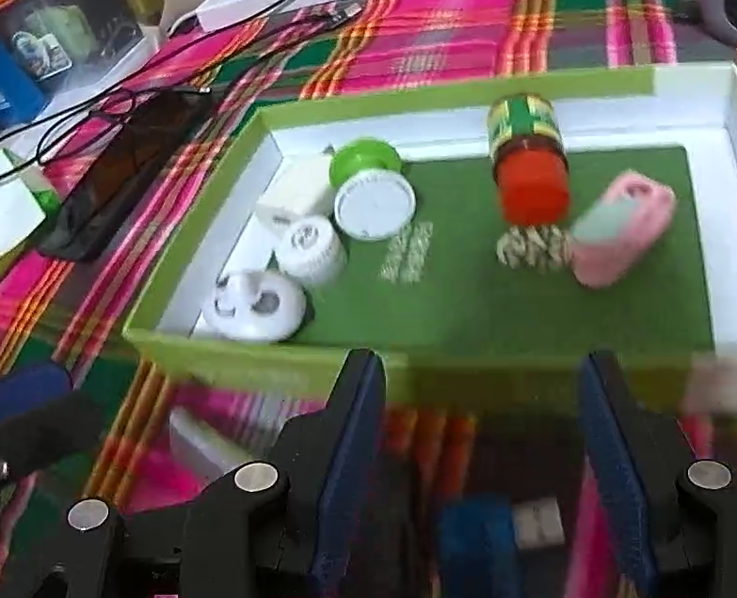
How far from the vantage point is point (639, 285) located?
0.625 ft

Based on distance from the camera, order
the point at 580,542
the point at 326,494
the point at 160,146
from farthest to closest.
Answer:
1. the point at 160,146
2. the point at 580,542
3. the point at 326,494

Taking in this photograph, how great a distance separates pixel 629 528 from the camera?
75 millimetres

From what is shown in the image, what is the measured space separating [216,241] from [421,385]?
5.47 inches

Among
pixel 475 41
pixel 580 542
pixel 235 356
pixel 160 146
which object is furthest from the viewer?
pixel 160 146

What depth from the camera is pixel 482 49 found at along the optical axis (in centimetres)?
32.4

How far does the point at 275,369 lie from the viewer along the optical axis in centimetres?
19.7

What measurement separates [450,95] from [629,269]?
4.61 inches

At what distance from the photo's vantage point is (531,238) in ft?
0.725

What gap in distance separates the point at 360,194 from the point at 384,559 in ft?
0.466

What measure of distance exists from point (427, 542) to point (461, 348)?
0.233 ft

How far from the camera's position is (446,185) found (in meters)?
0.256

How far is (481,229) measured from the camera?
0.233 m

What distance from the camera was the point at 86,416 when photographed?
0.534 ft

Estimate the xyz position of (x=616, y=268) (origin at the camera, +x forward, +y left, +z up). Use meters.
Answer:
(0.192, -0.087, 0.010)

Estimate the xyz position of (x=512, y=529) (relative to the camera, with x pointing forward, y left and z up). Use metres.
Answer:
(0.146, -0.037, -0.064)

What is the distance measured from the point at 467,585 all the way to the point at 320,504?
82 millimetres

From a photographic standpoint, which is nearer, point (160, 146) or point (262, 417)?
point (262, 417)

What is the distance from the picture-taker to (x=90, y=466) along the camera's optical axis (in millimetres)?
230

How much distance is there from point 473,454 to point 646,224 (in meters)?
0.101

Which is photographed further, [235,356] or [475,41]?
[475,41]

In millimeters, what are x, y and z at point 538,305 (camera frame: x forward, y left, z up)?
(202, -61, -3)

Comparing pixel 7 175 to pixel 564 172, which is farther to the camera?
pixel 7 175
